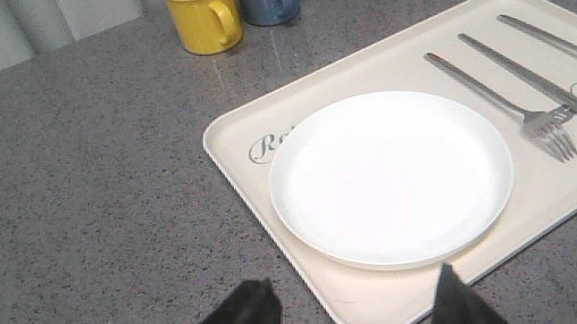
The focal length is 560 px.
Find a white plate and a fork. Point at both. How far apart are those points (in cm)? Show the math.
White plate: pixel (389, 180), depth: about 43.3 cm
Fork: pixel (542, 125), depth: about 46.1 cm
Offset across the image: about 13.6 cm
Depth offset = 46.1 - 43.3 = 2.8 cm
Distance = sqrt(offset across the image^2 + depth offset^2) = sqrt(13.6^2 + 2.8^2) = 13.9 cm
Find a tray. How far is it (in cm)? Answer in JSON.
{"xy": [370, 302], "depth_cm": 36.4}
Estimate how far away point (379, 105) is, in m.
0.482
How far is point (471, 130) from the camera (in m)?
0.450
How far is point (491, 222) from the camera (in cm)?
38.1
